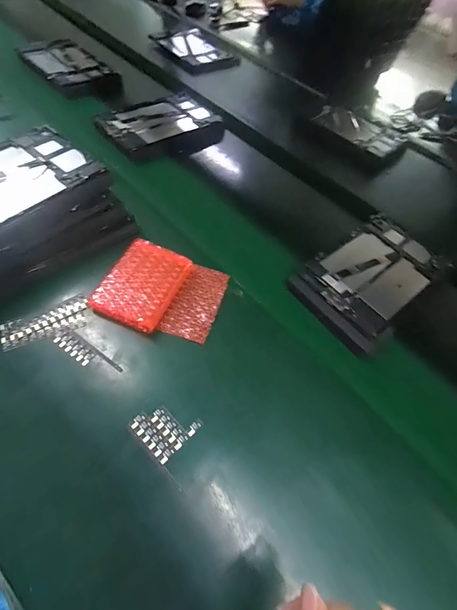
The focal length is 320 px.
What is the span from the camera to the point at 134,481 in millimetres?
337

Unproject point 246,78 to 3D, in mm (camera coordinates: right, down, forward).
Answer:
(52, -650, 926)

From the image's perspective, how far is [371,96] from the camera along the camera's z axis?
36.76 inches

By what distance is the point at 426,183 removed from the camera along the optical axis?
0.808 meters

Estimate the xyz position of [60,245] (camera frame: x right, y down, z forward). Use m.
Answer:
(-0.234, -0.082, 0.448)

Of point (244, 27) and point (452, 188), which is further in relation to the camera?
point (244, 27)

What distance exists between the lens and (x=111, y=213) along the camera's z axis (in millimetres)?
487

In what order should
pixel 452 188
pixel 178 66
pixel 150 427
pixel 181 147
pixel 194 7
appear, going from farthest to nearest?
pixel 194 7 → pixel 178 66 → pixel 452 188 → pixel 181 147 → pixel 150 427

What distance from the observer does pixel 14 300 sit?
1.409 ft

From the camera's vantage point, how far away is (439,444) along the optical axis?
0.373m

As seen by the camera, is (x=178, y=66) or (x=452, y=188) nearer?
(x=452, y=188)

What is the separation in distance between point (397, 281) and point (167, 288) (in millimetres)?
349

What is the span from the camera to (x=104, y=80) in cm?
75.7

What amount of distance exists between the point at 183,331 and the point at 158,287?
69 millimetres

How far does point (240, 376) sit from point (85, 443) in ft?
0.745

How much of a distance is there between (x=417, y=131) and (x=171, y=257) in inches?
29.07

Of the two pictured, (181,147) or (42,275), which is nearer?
(42,275)

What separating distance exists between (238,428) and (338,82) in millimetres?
1047

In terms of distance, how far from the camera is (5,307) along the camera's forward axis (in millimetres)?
424

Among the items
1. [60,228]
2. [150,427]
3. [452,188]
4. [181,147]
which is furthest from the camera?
[452,188]

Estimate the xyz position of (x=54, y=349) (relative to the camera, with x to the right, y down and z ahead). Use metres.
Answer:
(-0.215, 0.054, 0.398)

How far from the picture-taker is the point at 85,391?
0.379 m

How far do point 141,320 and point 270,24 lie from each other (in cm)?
128.7
